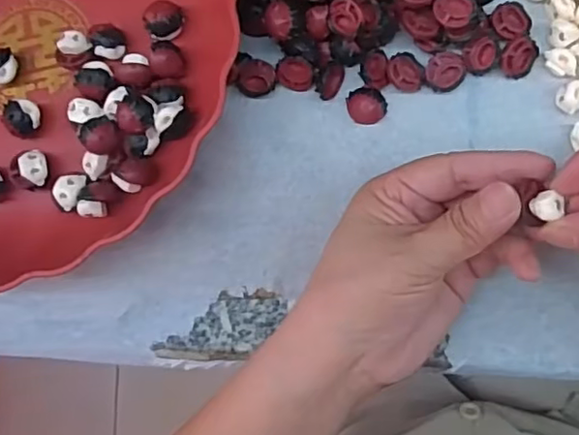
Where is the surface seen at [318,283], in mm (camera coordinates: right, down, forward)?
(13, 27, 260)

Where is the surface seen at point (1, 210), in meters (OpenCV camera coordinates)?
(-0.152, -0.005, 0.325)

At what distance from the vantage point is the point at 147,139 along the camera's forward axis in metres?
0.302

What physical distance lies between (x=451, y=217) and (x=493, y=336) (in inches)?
3.32

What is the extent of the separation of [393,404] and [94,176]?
25.6 cm

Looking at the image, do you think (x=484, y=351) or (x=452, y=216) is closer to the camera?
(x=452, y=216)

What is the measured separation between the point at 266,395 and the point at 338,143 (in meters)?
0.126

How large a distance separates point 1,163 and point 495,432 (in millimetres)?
304

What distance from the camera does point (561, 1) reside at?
11.25 inches

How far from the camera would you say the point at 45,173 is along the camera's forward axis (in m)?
0.313

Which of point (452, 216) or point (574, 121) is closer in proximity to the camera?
point (452, 216)

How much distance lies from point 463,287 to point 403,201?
0.166ft

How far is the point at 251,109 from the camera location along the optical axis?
1.021 feet

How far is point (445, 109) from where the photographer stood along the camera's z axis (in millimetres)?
298

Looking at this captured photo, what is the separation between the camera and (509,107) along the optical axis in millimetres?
295

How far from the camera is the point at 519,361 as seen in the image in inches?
11.45

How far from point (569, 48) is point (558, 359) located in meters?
0.151

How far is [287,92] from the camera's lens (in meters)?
0.310

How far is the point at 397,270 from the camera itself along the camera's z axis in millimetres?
239

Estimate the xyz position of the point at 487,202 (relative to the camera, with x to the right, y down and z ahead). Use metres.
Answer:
(0.079, -0.007, 0.235)
